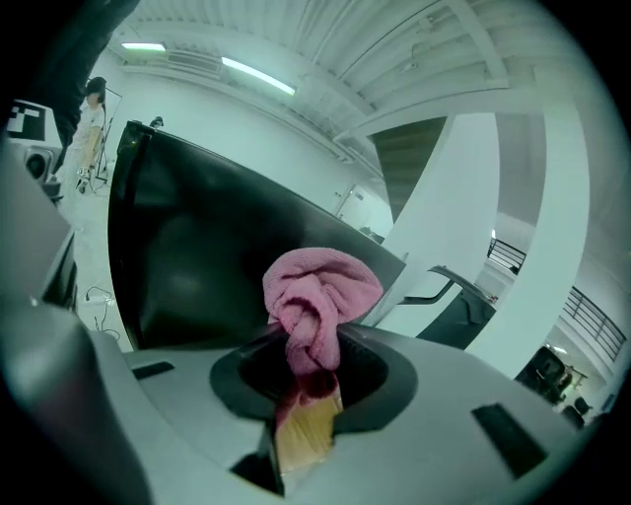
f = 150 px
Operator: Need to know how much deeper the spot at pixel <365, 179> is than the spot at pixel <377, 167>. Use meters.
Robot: 0.76 m
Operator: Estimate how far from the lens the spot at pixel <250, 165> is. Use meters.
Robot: 2.86 m
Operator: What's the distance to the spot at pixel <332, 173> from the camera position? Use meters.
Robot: 3.45 m
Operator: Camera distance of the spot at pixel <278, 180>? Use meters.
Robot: 3.19 m
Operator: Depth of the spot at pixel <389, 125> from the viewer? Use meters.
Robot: 1.47 m
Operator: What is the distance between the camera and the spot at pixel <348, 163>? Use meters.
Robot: 3.27 m
